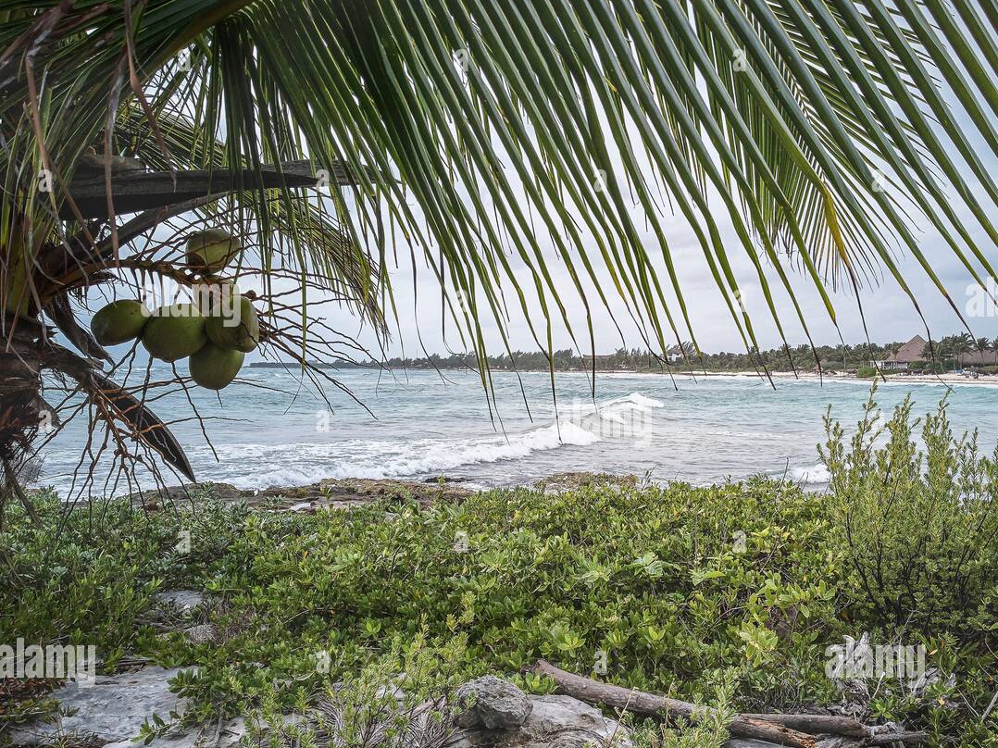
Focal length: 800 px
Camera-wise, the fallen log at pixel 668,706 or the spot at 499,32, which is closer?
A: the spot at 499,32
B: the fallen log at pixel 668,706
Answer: A
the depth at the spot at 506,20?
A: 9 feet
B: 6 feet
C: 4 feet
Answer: C
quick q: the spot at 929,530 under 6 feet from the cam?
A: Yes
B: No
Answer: B
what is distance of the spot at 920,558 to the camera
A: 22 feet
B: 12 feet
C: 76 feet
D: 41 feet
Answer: B
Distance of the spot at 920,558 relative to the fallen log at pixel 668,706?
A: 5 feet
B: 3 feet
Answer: A
